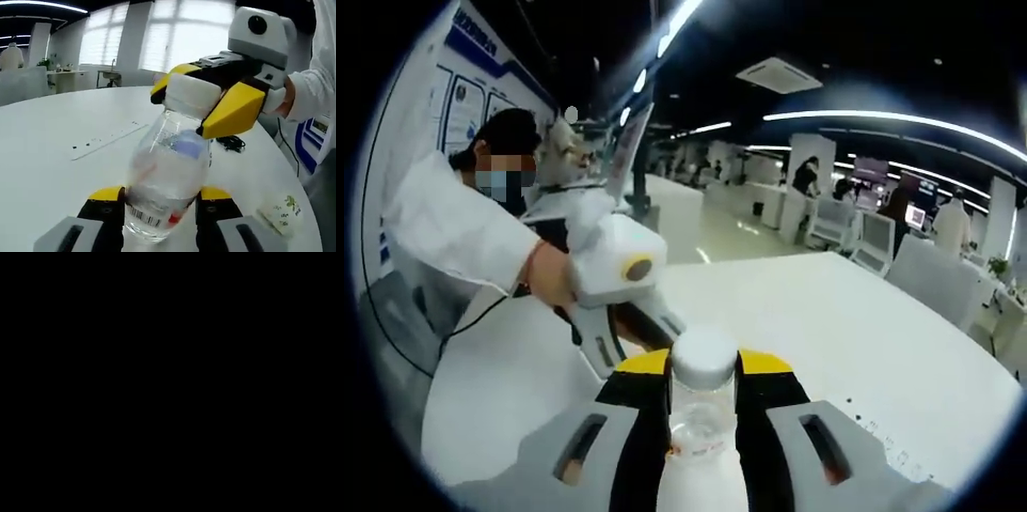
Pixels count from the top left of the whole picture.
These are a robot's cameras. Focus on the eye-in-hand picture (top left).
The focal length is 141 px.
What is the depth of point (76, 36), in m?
3.42
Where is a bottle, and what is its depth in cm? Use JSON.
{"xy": [166, 174], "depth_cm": 7.5}
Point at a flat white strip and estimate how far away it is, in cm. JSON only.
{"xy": [109, 142], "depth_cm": 32.4}
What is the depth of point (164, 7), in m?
2.17
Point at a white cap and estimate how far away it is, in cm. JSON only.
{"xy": [190, 93], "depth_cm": 7.1}
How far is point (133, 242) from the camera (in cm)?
12.4
